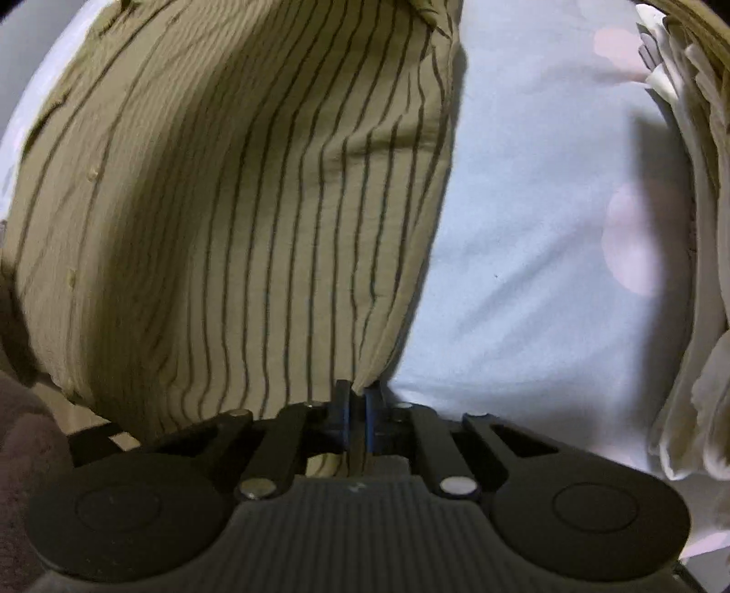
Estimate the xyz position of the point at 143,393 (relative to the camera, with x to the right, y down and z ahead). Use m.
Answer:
(-0.155, 0.061, 0.204)

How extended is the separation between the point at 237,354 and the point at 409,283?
0.102 meters

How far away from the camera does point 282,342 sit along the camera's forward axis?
0.579ft

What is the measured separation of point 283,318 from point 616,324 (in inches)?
6.81

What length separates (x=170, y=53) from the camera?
8.81 inches

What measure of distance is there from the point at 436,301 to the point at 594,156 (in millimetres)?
124

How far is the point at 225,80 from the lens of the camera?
19.3cm

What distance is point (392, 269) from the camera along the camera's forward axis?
16.3 centimetres

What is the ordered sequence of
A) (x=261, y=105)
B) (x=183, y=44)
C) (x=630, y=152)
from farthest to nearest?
(x=183, y=44)
(x=261, y=105)
(x=630, y=152)

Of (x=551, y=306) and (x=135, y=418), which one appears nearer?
(x=551, y=306)

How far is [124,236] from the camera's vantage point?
0.208 m

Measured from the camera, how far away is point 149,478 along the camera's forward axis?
5.1 cm

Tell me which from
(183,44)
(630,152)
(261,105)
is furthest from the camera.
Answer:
(183,44)

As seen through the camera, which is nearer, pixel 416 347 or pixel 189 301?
pixel 416 347

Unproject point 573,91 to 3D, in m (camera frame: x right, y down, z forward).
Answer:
(0.129, -0.131, 0.145)

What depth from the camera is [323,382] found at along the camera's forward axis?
167 millimetres

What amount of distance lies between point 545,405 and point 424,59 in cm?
20.0

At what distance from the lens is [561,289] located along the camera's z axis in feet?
0.474

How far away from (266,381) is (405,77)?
190 millimetres

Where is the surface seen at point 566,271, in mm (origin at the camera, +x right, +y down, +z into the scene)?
(101, -18, 144)

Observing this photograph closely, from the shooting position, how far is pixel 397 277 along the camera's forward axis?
6.42 inches

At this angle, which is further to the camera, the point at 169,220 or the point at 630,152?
the point at 169,220

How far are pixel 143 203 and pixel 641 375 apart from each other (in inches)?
12.95
